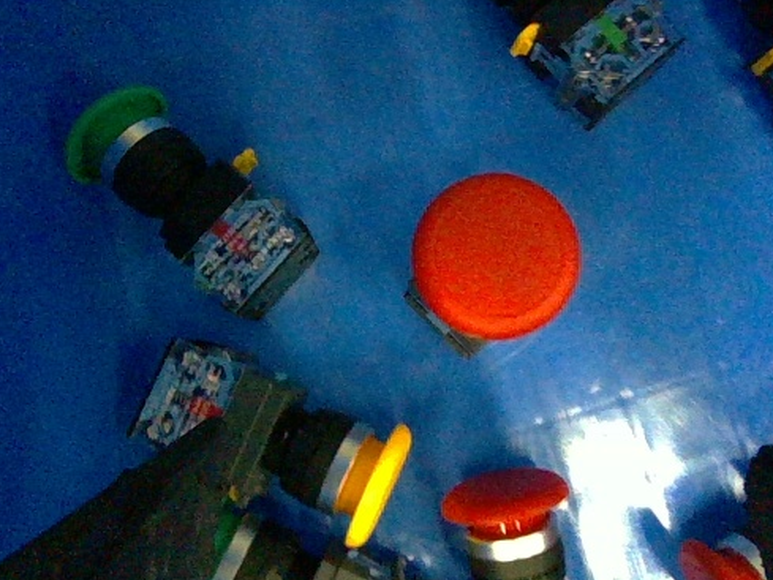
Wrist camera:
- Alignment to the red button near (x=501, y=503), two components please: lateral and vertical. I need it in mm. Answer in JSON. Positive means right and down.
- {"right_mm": 11, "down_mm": 62}
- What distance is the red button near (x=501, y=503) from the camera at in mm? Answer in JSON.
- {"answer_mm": 172}
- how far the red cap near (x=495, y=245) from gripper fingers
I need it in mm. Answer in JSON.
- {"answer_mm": 51}
